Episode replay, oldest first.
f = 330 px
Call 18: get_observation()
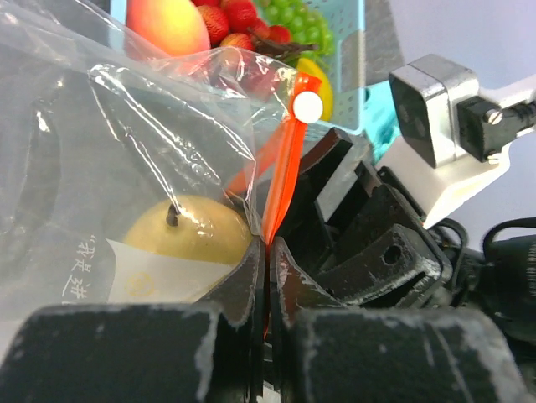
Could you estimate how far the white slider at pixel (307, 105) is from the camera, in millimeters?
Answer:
144 millimeters
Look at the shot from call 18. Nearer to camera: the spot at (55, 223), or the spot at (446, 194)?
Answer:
The spot at (446, 194)
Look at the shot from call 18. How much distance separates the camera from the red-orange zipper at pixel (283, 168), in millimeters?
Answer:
141 millimeters
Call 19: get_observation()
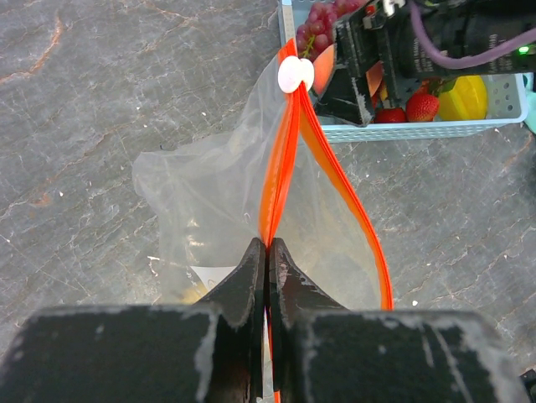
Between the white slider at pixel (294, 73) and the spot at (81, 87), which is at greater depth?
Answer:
The spot at (81, 87)
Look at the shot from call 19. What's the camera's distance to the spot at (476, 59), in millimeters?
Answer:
239 millimeters
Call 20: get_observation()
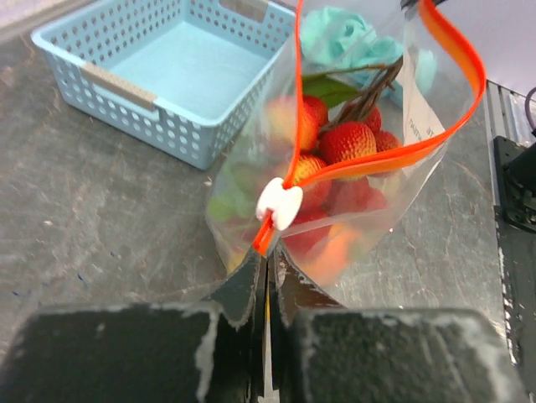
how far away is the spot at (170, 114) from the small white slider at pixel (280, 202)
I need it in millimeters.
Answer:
243 millimeters
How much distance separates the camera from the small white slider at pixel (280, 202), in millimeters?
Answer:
119 millimeters
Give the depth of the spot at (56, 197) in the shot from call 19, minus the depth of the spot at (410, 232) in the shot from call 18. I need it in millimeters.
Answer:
243 millimeters
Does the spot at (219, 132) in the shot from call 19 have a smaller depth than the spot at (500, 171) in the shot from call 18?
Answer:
No
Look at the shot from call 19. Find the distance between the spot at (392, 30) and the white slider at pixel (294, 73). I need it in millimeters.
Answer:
182 millimeters
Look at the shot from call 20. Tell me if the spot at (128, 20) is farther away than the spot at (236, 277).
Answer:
Yes
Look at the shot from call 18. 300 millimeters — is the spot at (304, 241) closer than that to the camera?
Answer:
Yes
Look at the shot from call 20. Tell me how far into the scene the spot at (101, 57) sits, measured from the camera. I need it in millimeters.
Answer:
415 millimeters
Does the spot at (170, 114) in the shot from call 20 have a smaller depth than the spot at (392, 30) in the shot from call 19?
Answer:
No
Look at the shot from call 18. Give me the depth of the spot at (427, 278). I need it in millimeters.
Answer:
115 millimeters
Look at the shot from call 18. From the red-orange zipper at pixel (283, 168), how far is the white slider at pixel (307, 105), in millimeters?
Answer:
30 millimeters
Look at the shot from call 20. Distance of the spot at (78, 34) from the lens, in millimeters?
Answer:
365 millimeters
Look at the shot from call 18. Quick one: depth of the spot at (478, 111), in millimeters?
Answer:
124 millimeters
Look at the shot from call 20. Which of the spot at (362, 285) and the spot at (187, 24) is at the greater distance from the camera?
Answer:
The spot at (187, 24)
